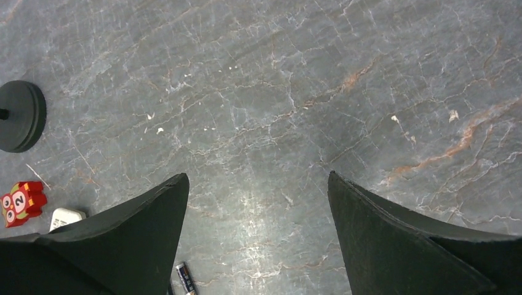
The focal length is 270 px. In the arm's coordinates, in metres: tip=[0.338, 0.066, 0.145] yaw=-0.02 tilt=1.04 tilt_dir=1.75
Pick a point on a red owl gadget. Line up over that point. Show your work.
Red owl gadget: at (22, 202)
Spot straight below the gripper: (300, 179)
Error right in the image ~ -0.400 m
Error up in the image ~ -0.031 m
Image right, in the arm's axes = (cos(yaw), sin(yaw)) = (cos(-0.02), sin(-0.02)) = (1.000, -0.020)
Image up, in the arm's axes = (-sin(yaw), cos(yaw)) = (0.020, 1.000)
Move = error right * image right + error up * image up = -0.400 * (1.000, -0.020) + (-0.031) * (0.020, 1.000) = (-0.401, -0.023) m
New position = tip + move = (0.338, 0.066) + (-0.401, -0.023) = (-0.063, 0.043) m
Length of the move = sqrt((-0.401)**2 + (-0.023)**2) = 0.402 m
Lined up to begin with (within 0.02 m)? 0.402 >= 0.02, so no
